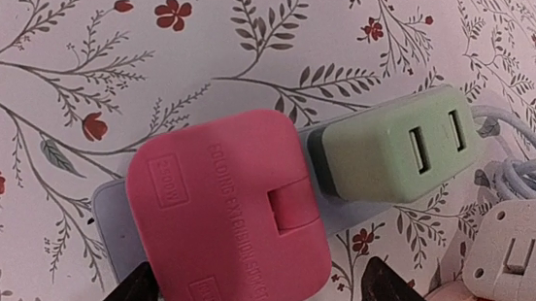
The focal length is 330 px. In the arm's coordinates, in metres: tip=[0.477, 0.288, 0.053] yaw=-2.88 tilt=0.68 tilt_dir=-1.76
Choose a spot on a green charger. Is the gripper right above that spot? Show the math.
Green charger: pixel (391, 152)
Spot straight below the gripper: (259, 278)
Offset right in the image ~ 0.026 m
Offset up in the image ~ 0.038 m
Image right, in the arm's axes = (cos(yaw), sin(yaw)) = (cos(-2.88), sin(-2.88)) = (-0.966, -0.259)
Image up, in the arm's axes = (-sin(yaw), cos(yaw)) = (0.259, -0.966)
Move = offset right * image right + offset up * image up = 0.026 * (-0.966, -0.259) + 0.038 * (0.259, -0.966) = (-0.015, -0.043) m
Goal = tip + move = (0.477, 0.288) + (-0.015, -0.043) = (0.462, 0.245) m
Length of the move = sqrt((-0.015)**2 + (-0.043)**2) = 0.046 m
Lined up (within 0.02 m)? 0.046 >= 0.02, so no
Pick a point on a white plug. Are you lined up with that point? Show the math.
White plug: pixel (517, 257)
Spot straight below the gripper: (259, 278)
Offset right in the image ~ 0.131 m
Offset up in the image ~ -0.021 m (measured in the arm's xy plane; from this camera angle, the point appears above the landing spot)
Image right, in the arm's axes = (cos(yaw), sin(yaw)) = (cos(-2.88), sin(-2.88)) = (-0.966, -0.259)
Image up, in the arm's axes = (-sin(yaw), cos(yaw)) = (0.259, -0.966)
Move = offset right * image right + offset up * image up = 0.131 * (-0.966, -0.259) + (-0.021) * (0.259, -0.966) = (-0.132, -0.014) m
Goal = tip + move = (0.477, 0.288) + (-0.132, -0.014) = (0.345, 0.274) m
Length of the move = sqrt((-0.132)**2 + (-0.014)**2) = 0.133 m
Lined up (within 0.02 m)? 0.133 >= 0.02, so no
